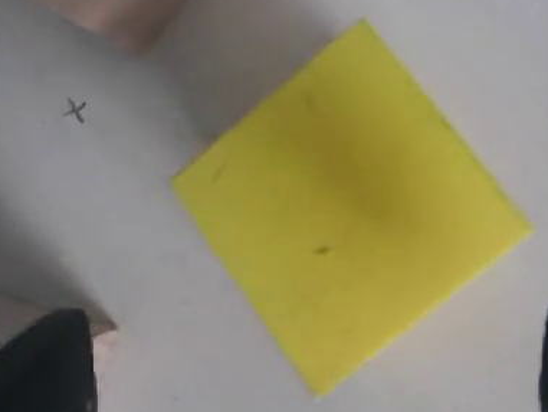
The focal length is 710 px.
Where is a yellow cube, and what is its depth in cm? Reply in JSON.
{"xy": [348, 209], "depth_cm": 15.9}
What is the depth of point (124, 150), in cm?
23.7
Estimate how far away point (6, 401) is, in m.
0.089
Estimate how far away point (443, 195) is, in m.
0.155
